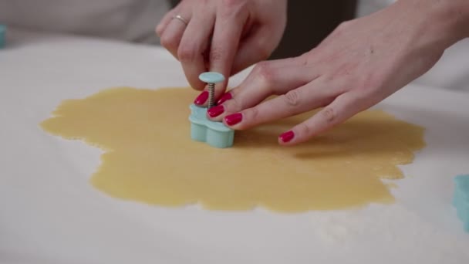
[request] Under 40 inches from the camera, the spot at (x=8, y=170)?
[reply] Yep.
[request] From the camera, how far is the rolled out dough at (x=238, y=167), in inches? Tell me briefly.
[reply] The camera is 25.2 inches from the rolled out dough at (x=238, y=167).
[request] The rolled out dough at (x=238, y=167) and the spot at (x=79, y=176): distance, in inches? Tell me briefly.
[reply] Looks like 4.5 inches.
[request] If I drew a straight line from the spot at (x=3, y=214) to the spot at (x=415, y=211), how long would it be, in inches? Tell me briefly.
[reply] My estimate is 10.9 inches.
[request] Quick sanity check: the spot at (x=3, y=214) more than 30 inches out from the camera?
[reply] Nope.
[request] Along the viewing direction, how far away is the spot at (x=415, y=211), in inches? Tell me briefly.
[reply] The camera is 23.6 inches from the spot at (x=415, y=211).
